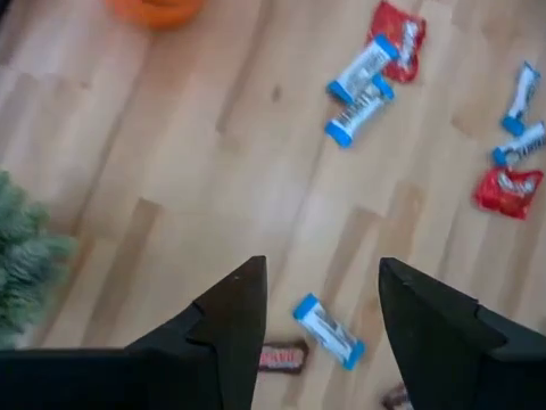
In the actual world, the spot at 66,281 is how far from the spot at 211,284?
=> 142 mm.
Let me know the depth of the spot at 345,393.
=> 412 mm.
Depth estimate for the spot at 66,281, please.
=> 374 mm.
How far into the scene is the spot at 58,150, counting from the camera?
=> 380 mm.
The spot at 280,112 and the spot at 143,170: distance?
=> 161 mm.
